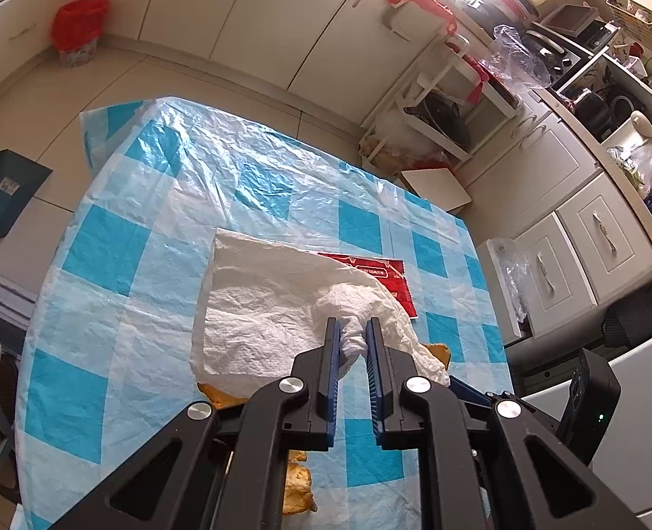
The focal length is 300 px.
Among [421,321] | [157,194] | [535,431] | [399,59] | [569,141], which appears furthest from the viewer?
[399,59]

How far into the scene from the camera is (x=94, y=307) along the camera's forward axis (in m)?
0.150

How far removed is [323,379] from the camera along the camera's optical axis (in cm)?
8.5

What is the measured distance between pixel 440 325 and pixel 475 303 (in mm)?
96

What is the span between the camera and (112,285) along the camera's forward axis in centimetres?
16.3

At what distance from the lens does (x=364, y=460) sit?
0.635 feet

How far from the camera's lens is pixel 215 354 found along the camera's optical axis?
0.121 metres

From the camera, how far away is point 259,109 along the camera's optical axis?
1066 millimetres

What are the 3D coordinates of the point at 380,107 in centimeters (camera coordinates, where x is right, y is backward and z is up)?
(22.0, -111.8, 66.2)

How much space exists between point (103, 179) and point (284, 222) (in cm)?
17.1

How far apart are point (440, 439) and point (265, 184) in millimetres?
270

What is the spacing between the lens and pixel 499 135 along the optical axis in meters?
0.954

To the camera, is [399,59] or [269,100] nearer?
[399,59]

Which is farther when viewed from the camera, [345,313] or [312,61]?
[312,61]

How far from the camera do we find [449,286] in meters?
0.359

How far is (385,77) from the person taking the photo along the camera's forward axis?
1.025 metres

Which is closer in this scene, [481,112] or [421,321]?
[421,321]

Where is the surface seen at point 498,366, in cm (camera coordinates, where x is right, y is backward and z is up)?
(22.4, -33.0, -13.8)

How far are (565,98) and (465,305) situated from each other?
1074 mm

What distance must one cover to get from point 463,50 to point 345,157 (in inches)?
25.79

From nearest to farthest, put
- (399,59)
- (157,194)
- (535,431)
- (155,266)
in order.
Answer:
1. (535,431)
2. (155,266)
3. (157,194)
4. (399,59)

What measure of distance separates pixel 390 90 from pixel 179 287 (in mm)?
1207

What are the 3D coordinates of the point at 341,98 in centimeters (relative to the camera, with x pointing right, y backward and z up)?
(5.6, -112.3, 70.6)
